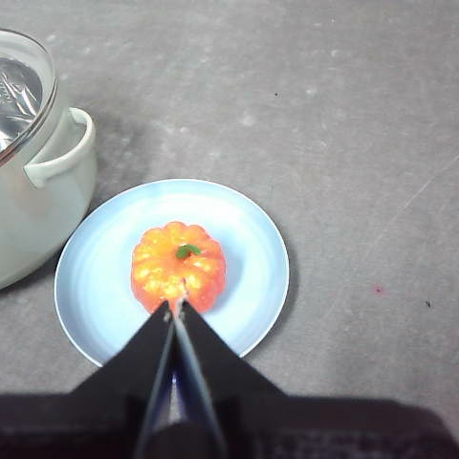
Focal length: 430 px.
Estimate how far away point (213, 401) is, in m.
0.076
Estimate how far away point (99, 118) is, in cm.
53.7
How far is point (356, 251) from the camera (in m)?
0.380
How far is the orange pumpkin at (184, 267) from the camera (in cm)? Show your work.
Real span ≈ 7.4 cm
Opposite edges: (131, 267), (226, 267)
Span in pixels = 226 − 131 = 95 px
Distance from the camera = focal length × real span ÷ span in pixels = 430 × 7.4 ÷ 95 = 33.5 cm
